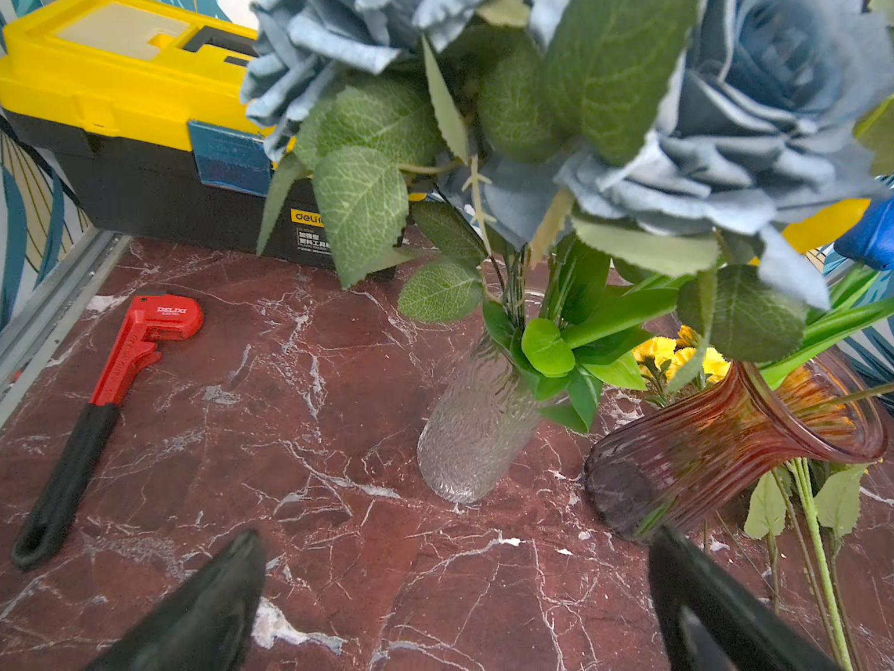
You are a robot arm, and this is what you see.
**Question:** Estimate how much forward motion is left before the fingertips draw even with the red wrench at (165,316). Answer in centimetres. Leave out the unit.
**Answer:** 26.9

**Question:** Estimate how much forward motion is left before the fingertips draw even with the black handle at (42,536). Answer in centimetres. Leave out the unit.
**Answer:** 11.3

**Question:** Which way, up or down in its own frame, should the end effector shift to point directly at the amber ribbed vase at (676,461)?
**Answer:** down

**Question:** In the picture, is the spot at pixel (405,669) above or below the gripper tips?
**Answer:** below

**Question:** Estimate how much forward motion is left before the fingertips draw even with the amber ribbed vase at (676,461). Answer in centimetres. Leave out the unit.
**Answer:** 17.7

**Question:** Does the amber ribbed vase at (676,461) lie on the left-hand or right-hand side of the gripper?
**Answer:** right

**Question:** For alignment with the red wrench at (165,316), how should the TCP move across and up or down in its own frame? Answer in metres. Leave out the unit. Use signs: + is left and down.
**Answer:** [0.275, 0.075]

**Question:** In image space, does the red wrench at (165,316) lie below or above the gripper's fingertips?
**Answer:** above

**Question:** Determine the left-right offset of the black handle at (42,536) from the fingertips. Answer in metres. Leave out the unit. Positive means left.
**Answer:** 0.283

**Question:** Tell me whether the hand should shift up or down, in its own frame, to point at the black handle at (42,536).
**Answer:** down

